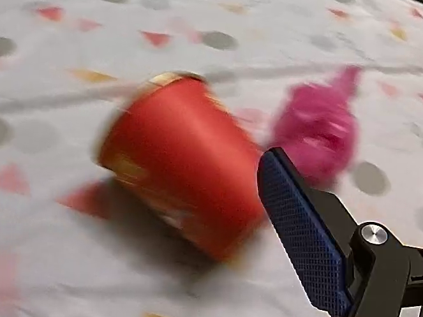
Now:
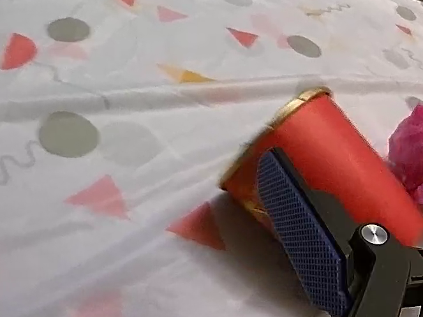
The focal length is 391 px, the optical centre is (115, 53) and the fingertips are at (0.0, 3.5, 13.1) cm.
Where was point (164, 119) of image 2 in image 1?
[67, 114]
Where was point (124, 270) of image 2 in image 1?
[20, 234]
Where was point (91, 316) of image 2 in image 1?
out of view
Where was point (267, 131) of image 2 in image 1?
[123, 114]
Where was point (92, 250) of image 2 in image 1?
out of view
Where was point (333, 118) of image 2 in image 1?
[192, 99]
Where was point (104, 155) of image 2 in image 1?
[14, 146]
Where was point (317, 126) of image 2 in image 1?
[174, 108]
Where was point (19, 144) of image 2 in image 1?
out of view
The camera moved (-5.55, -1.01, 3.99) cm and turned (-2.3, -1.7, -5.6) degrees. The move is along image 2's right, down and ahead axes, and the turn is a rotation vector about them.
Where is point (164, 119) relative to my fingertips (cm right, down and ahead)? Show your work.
In image 1: (67, 114)
Lens distortion: small
Without the rotation = (67, 114) rotated by (2.3, 1.7, 5.6) degrees = (74, 94)
Shift in x = 74 − 164 = -90 px
Pixels from centre = 74 − 115 = -41 px
Depth = (focal length × move right − pixels from centre × move ahead) / shift = (391 × (-5.55) − (-41) × 3.99) / (-90) = (-2170.05 − (-163.59)) / (-90) = -2006.46 / (-90) = 22.3 cm
Right of the camera = (x − centre x) × depth / focal length = (164 − 115) × 22.3 / 391 = 2.8 cm
Down from the camera = (y − centre y) × depth / focal length = (119 − 53) × 22.3 / 391 = 3.8 cm
From the fingertips = (right, down, depth) − fingertips = (2.8, 3.8, 22.3) − (0.0, 3.5, 13.1) = (2.8, 0.3, 9.2) cm
If I closed now, would that point be between the fingertips? no
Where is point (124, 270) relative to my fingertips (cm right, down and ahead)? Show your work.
In image 1: (20, 234)
Lens distortion: too large to triangulate
Estimated depth ≈ 14.5 cm
Right of the camera ≈ 0.3 cm
Down from the camera ≈ 9.1 cm
From the fingertips = (right, down, depth) − fingertips = (0.3, 9.1, 14.5) − (0.0, 3.5, 13.1) = (0.3, 5.6, 1.4) cm
If I closed now, would that point be between the fingertips? no
